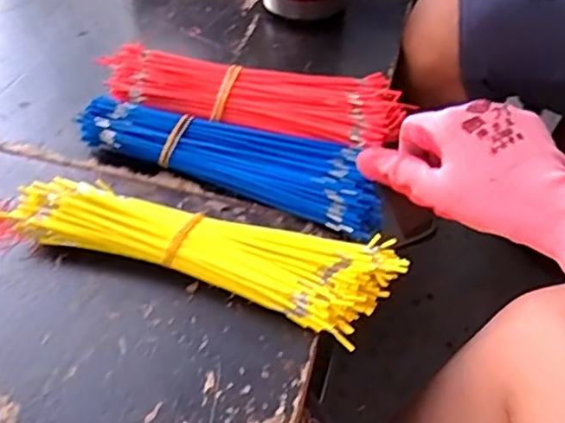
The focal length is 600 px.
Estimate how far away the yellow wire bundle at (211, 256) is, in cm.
41.3
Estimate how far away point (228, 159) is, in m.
0.46
